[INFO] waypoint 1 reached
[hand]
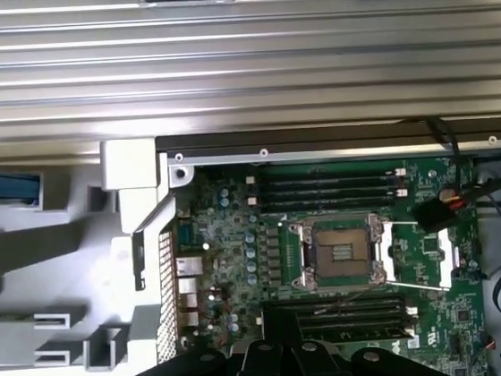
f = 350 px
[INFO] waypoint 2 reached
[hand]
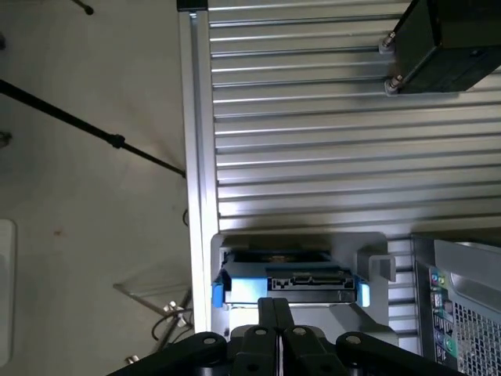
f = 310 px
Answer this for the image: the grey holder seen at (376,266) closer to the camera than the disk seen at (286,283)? No
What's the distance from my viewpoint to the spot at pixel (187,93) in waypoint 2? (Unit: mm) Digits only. 388
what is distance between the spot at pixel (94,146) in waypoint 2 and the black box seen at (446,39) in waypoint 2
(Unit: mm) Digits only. 1266
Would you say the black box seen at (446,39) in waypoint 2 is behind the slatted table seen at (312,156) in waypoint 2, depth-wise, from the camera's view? No
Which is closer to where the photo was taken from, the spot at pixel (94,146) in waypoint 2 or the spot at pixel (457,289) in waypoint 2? spot at pixel (457,289) in waypoint 2
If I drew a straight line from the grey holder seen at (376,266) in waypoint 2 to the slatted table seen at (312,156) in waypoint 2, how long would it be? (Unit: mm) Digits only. 153
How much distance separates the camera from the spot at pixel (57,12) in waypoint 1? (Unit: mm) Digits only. 383
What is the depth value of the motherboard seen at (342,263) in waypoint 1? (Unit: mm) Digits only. 354
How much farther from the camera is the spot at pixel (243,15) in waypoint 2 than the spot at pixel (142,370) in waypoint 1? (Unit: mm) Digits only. 190
